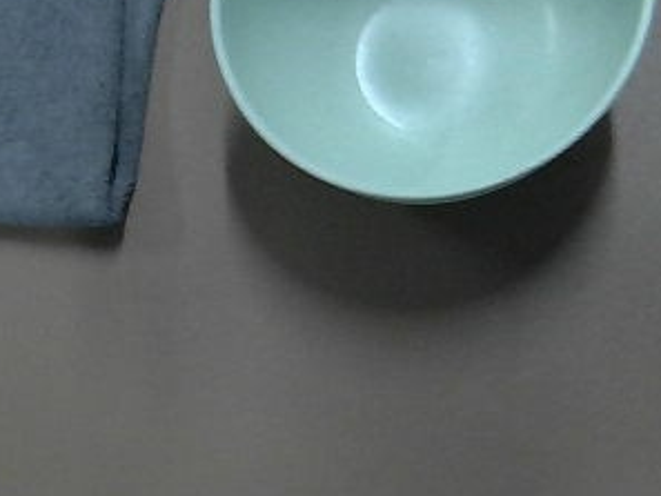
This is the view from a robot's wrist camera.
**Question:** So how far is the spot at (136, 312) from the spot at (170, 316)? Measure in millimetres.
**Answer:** 13mm

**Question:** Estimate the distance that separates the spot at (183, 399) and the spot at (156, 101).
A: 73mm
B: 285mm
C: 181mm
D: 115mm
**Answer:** D

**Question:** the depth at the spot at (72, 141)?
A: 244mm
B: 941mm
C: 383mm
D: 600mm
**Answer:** C

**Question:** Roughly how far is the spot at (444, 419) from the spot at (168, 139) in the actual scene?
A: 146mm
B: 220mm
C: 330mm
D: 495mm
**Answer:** A

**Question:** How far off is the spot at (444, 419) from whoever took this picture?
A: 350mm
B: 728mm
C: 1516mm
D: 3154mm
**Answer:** A

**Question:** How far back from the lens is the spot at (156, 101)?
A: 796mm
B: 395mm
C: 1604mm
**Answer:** B

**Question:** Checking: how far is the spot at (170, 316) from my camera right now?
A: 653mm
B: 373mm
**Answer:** B

